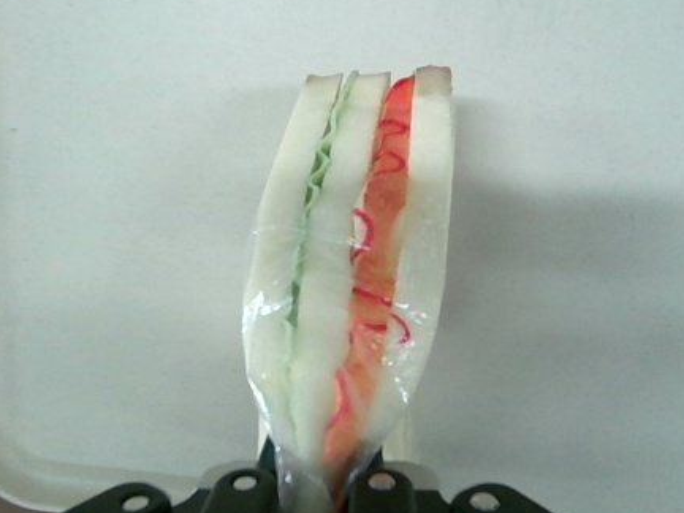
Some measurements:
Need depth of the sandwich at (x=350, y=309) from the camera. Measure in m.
0.134 m.
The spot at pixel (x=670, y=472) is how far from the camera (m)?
0.259 m.
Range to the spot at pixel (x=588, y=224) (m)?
0.233 m.
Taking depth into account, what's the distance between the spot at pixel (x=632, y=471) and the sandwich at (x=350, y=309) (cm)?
19.5 cm.
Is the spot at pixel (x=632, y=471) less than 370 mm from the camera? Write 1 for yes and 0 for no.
1
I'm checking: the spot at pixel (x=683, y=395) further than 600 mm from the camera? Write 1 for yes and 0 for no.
0
